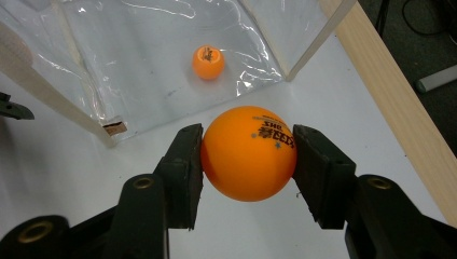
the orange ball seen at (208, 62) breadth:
0.037 meters.
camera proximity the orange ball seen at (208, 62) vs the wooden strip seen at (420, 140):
The orange ball.
